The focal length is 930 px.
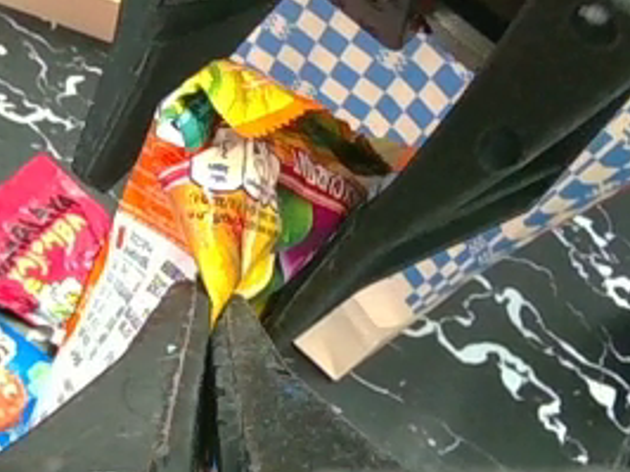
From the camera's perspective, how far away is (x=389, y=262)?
0.201 meters

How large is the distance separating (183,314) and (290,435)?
1.66 inches

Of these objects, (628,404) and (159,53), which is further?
(628,404)

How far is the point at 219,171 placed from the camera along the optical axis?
14.2 cm

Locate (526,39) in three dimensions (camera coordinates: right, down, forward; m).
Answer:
(0.034, -0.032, 0.153)

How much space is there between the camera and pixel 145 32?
0.196 meters

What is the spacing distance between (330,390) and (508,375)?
11.6 centimetres

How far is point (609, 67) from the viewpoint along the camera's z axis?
0.146 meters

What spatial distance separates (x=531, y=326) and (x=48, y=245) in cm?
29.9

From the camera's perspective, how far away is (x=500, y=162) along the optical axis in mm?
172

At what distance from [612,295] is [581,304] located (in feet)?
0.085

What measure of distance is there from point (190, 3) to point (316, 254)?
6.2 cm

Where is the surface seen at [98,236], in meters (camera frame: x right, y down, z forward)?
(-0.121, 0.000, 0.509)

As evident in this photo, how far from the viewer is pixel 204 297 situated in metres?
0.135

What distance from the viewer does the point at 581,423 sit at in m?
0.580

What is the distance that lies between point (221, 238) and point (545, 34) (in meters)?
0.062

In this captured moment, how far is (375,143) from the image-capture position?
7.21 inches

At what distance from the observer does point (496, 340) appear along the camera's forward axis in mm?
581

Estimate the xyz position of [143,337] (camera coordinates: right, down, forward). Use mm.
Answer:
(-21, 13, 115)
